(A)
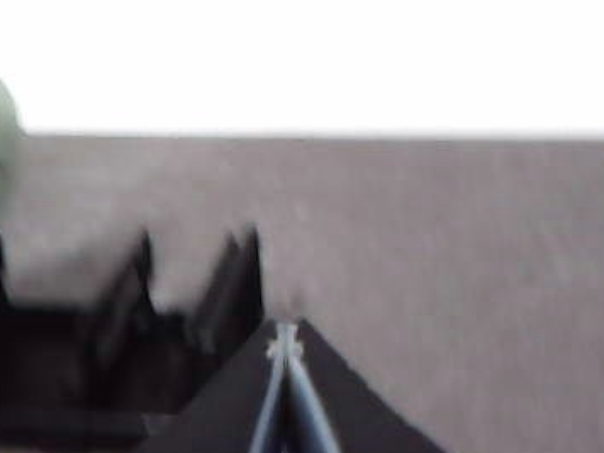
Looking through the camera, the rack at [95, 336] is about 39 cm away.
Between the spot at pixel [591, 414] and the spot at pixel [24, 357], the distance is 32 cm.
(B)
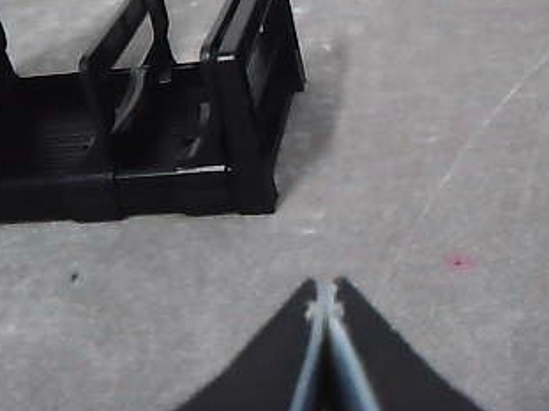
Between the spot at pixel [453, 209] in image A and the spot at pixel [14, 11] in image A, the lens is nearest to the spot at pixel [453, 209] in image A.
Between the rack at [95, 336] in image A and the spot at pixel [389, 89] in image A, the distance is 48 cm.
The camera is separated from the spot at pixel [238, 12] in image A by 76 cm.
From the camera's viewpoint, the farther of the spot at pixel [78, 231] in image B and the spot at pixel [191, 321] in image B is the spot at pixel [78, 231] in image B.
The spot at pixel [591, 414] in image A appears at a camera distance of 41 cm.
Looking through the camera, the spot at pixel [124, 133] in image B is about 38 cm away.
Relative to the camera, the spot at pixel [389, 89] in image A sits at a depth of 78 cm.
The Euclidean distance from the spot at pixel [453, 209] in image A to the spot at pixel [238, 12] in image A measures 30 cm.
